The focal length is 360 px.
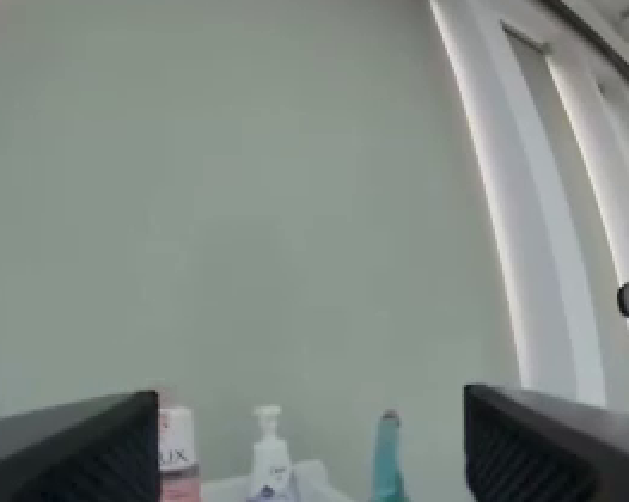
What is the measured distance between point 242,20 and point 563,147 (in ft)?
5.119

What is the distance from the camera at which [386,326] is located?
816 mm

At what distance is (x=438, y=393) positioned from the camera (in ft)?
2.739

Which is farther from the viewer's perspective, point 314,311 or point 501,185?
point 501,185

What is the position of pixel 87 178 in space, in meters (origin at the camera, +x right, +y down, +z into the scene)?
(-0.429, -0.132, 0.604)

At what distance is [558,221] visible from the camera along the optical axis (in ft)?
3.290

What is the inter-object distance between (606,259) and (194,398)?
1.804 metres

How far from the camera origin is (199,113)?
739mm

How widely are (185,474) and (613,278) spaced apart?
1888mm

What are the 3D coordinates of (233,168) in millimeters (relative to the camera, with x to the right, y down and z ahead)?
(-174, -176, 745)

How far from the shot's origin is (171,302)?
2.051 feet

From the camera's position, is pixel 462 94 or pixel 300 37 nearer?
pixel 300 37

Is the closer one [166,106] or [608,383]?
[166,106]

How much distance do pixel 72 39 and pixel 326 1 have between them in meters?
0.795

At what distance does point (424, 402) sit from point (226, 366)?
476mm

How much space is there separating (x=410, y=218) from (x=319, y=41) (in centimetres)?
58.7

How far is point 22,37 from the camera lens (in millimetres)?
587

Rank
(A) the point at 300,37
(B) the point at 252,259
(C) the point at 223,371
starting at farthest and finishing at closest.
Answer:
1. (A) the point at 300,37
2. (B) the point at 252,259
3. (C) the point at 223,371

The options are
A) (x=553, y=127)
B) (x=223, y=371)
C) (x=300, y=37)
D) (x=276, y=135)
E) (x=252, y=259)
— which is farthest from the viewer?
(x=553, y=127)

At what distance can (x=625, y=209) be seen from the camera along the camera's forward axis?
4.757 feet

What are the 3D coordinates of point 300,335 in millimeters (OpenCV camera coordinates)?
(-29, 172, 719)

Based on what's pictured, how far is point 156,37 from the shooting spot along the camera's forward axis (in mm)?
734

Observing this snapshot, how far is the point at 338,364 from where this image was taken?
2.427 feet
